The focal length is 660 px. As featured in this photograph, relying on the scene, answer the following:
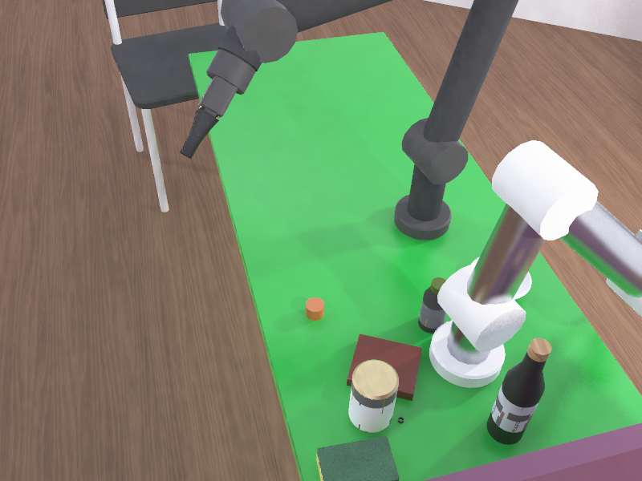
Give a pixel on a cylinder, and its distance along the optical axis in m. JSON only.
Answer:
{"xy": [314, 309], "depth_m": 1.239}

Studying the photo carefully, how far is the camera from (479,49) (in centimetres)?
114.9

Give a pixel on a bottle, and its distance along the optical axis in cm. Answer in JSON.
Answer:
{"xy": [432, 308], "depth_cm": 119.0}

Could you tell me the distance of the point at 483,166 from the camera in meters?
2.580

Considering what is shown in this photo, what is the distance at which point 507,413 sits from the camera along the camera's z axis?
1.025m

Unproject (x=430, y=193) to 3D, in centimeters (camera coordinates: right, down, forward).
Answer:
(22.5, -9.6, 135.2)

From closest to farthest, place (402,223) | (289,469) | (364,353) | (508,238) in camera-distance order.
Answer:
(508,238) < (364,353) < (402,223) < (289,469)

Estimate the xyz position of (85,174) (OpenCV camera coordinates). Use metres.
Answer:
(-0.888, -0.250, 2.481)

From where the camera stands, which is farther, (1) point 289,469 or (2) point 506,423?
(1) point 289,469

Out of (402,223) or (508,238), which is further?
(402,223)

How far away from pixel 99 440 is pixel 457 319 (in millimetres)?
1100

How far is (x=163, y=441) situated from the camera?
1722mm

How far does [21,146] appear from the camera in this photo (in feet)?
8.506

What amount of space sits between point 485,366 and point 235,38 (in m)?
0.690

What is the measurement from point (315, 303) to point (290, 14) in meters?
0.524

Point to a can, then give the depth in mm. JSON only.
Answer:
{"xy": [373, 395], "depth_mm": 1014}

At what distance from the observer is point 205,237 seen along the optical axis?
2259 mm

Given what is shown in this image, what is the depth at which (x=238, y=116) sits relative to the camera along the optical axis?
1725 mm

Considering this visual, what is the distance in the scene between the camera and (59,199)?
237.9 cm

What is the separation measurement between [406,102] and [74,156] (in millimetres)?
1414
